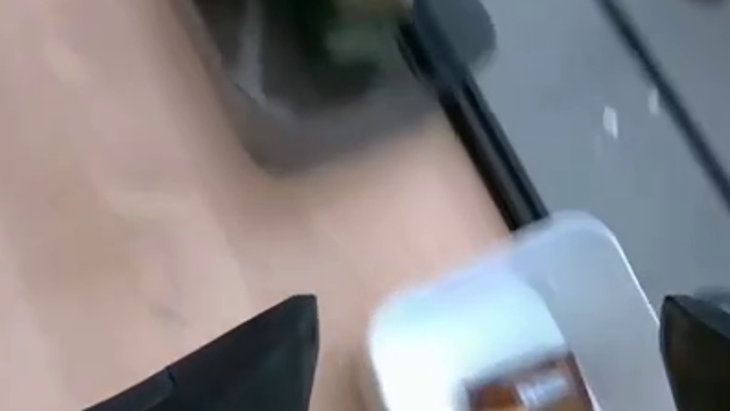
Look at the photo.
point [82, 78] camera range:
347 mm.
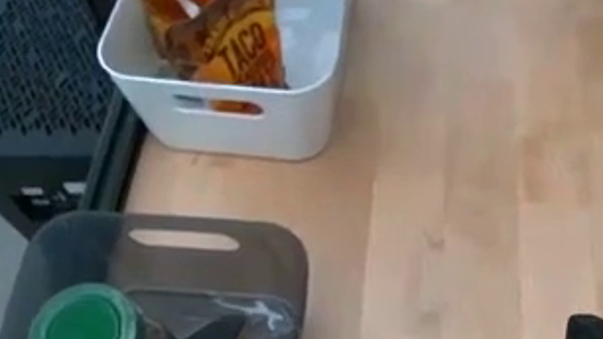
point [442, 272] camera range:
379 mm.
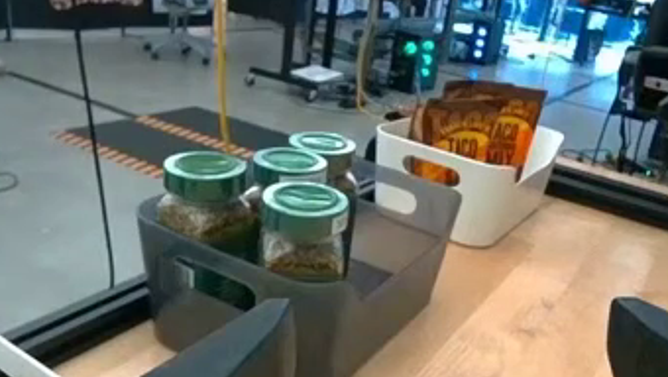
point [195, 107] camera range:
3972 mm.
